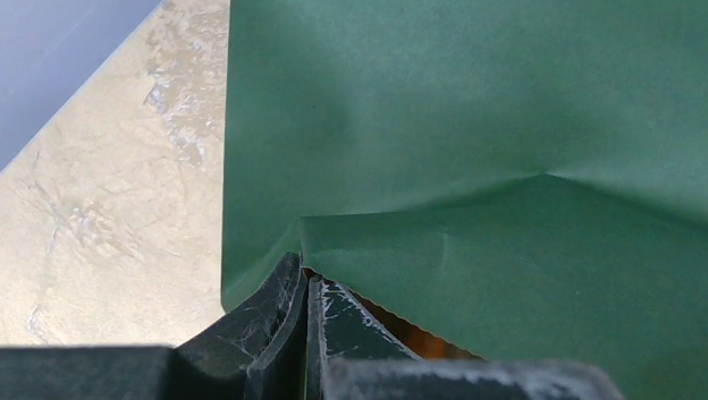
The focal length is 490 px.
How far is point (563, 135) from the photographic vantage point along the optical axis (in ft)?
0.630

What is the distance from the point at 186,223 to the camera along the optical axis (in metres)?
0.291

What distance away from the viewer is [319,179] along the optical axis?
0.688 feet

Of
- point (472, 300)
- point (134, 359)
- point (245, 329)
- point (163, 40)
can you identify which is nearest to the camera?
point (134, 359)

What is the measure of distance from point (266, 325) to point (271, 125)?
14.0cm

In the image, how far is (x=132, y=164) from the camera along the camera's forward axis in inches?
12.28

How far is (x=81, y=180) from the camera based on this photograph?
318 millimetres

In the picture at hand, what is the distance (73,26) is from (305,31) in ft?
0.797

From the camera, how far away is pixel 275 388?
73mm

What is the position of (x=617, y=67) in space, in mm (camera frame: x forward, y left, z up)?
(187, -100, 51)

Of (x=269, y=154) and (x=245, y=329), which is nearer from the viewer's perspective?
(x=245, y=329)

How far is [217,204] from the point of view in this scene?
289mm

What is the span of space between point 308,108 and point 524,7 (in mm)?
100

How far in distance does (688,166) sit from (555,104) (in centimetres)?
5.0

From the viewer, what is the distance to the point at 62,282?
299 millimetres

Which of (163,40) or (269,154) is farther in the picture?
(163,40)

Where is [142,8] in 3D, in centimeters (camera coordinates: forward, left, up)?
(36.2, 16.3, 14.7)

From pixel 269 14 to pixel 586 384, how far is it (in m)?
0.221

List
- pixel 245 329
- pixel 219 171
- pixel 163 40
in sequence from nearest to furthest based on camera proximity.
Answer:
pixel 245 329, pixel 219 171, pixel 163 40

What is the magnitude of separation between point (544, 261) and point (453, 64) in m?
0.092

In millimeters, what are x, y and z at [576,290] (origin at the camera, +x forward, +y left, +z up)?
(154, -69, -28)

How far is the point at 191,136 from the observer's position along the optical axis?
30.7 centimetres

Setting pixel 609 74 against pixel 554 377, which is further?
pixel 609 74
